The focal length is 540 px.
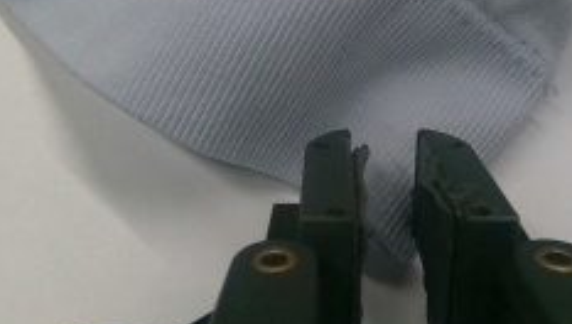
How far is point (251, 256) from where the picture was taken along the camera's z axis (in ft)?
0.24

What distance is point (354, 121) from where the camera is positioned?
11.5cm

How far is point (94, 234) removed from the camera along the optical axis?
0.12 m

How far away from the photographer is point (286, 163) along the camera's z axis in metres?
0.12

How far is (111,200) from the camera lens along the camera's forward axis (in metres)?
0.13

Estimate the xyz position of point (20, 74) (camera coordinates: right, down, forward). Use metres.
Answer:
(-0.071, -0.024, 0.150)

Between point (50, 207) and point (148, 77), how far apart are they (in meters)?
0.05

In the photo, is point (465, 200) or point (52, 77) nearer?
point (465, 200)

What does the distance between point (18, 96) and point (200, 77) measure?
73mm

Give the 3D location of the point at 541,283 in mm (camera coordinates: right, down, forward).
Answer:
(31, 15, 63)

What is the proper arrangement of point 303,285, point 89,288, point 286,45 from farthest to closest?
point 89,288 → point 286,45 → point 303,285

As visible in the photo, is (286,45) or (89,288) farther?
(89,288)

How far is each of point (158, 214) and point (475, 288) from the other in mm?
75

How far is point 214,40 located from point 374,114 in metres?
0.04

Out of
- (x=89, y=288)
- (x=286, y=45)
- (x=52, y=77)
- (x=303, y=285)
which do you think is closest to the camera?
(x=303, y=285)

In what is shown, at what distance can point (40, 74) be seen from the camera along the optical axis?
0.15 m

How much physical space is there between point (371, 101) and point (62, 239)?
0.246 ft

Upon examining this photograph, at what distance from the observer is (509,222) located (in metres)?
0.07

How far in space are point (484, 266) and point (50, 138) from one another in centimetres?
11.0

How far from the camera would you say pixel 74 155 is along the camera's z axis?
13.5 centimetres

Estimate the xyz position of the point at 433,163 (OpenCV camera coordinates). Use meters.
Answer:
(0.025, 0.000, 0.089)

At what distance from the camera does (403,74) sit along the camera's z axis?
0.11 metres

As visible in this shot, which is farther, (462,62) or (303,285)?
(462,62)
